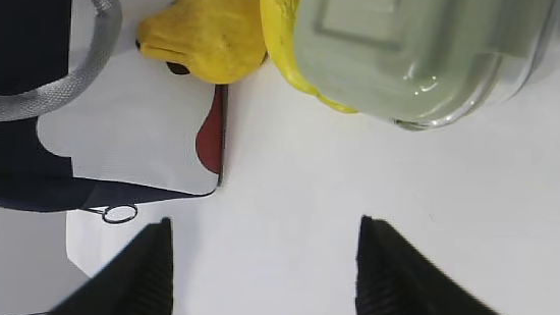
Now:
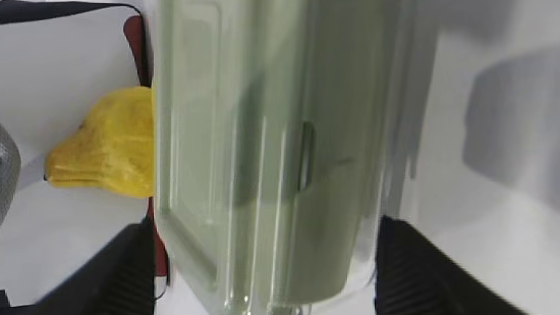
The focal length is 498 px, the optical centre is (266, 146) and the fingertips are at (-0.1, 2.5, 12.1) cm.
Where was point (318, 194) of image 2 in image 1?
out of view
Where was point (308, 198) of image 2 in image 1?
out of view
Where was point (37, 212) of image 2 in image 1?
[117, 83]
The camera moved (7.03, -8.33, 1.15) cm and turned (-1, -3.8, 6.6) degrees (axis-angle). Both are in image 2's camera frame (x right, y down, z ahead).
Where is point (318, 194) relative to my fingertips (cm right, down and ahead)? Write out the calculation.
Same point in image 1: out of view, so can't triangulate
Depth by eye: about 13.3 cm
Right of the camera = (x - centre x) * depth / focal length = (318 - 266) * 13.3 / 498 = 1.4 cm
Down from the camera = (y - centre y) * depth / focal length = (194 - 146) * 13.3 / 498 = 1.3 cm
Offset = (right, down, depth) - fingertips = (1.4, 1.3, 13.3) - (-0.1, 2.5, 12.1) = (1.5, -1.2, 1.2) cm
Between the fingers? no
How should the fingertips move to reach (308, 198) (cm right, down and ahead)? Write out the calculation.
Same point in image 1: out of view, so can't triangulate
Depth by eye: about 13.2 cm
Right of the camera = (x - centre x) * depth / focal length = (308 - 266) * 13.2 / 498 = 1.1 cm
Down from the camera = (y - centre y) * depth / focal length = (198 - 146) * 13.2 / 498 = 1.4 cm
Offset = (right, down, depth) - fingertips = (1.1, 1.4, 13.2) - (-0.1, 2.5, 12.1) = (1.2, -1.1, 1.1) cm
Between the fingers? maybe
